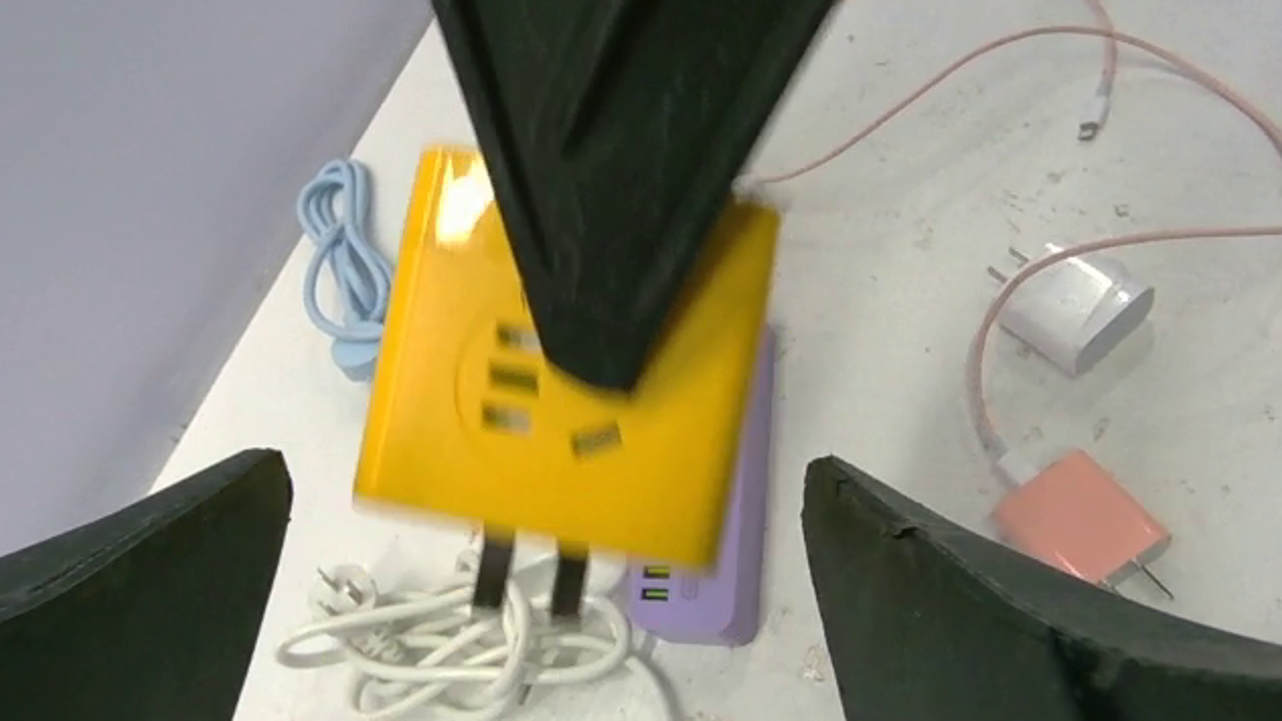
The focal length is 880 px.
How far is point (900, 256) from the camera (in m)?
0.424
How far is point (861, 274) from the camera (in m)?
0.430
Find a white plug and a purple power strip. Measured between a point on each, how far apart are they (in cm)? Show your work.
White plug: pixel (1080, 302), depth ~ 34.6 cm
Purple power strip: pixel (693, 606), depth ~ 36.7 cm
Difference in the image plane ~ 19.7 cm
Depth difference = 36.7 - 34.6 = 2.1 cm
Total distance = sqrt(difference in the image plane**2 + depth difference**2) = sqrt(19.7**2 + 2.1**2) = 19.8 cm
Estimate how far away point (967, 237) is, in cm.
41.1
